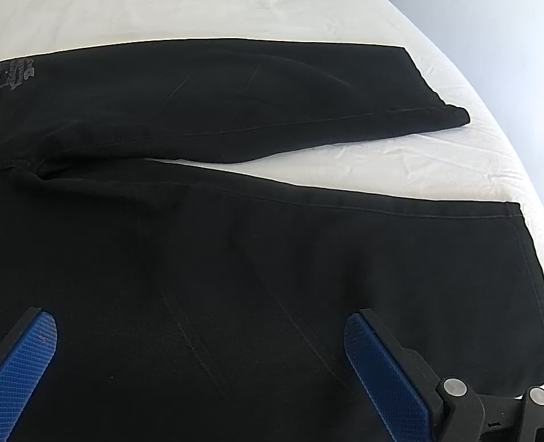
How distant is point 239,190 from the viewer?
0.949 ft

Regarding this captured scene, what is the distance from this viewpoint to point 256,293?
242 millimetres

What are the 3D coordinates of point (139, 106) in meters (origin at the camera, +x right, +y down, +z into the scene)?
(-0.136, -0.122, 0.338)

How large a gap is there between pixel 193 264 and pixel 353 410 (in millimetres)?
152

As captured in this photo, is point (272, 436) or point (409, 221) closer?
point (272, 436)

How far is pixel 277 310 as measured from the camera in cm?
23.8

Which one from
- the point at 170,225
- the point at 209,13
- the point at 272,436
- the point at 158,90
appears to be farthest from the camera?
the point at 209,13

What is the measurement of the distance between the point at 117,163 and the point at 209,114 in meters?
0.11

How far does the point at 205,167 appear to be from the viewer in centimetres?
29.9

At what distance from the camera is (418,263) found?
275mm

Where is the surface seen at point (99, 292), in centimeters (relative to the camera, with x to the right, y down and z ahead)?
(-11.8, 5.1, 22.0)

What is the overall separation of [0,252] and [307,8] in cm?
60.9

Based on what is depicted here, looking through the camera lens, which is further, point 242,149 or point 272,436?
point 242,149

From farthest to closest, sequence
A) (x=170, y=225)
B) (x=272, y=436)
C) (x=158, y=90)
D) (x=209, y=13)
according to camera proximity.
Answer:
(x=209, y=13) → (x=158, y=90) → (x=170, y=225) → (x=272, y=436)

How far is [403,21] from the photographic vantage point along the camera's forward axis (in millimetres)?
578

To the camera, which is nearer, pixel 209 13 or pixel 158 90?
pixel 158 90

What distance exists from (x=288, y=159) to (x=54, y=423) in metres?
0.29

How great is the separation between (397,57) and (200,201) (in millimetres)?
394

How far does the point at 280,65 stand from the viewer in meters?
0.41

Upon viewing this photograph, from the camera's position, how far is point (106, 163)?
284 mm

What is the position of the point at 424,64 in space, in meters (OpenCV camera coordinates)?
(0.251, -0.241, 0.483)

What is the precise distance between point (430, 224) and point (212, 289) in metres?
0.20

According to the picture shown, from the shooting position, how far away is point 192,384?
0.652 feet
